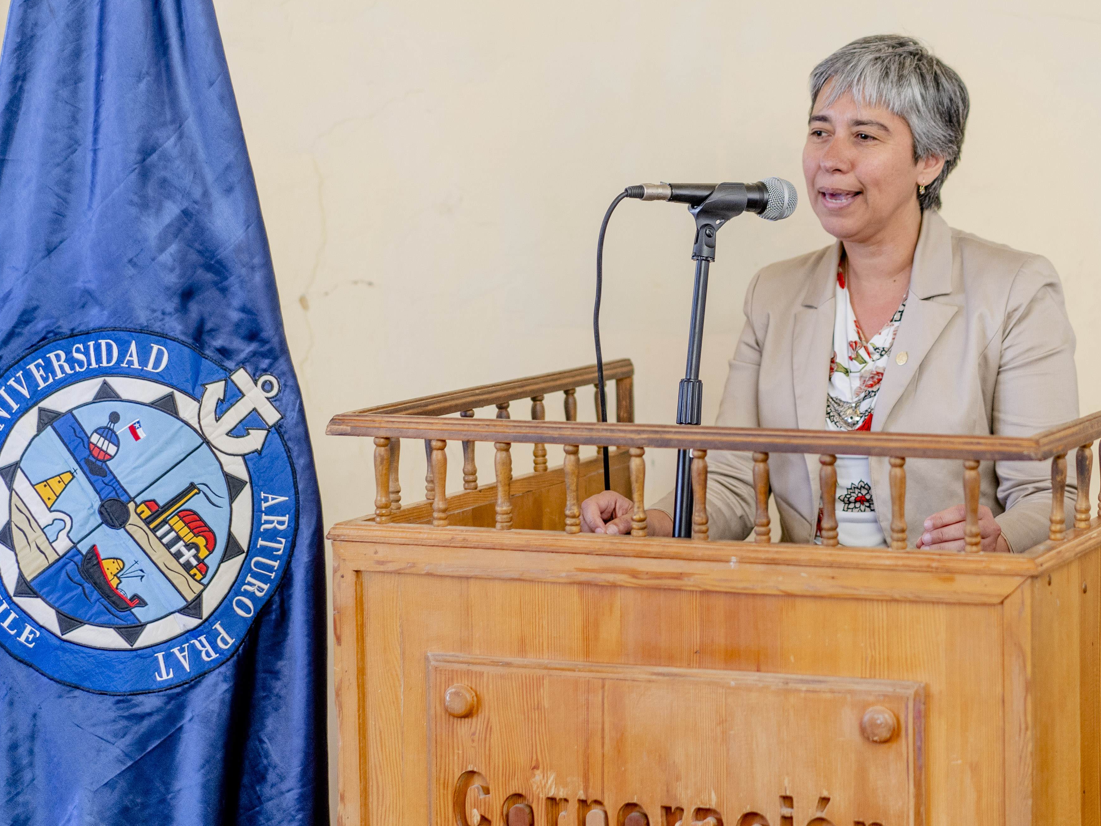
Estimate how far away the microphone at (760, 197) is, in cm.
186.7
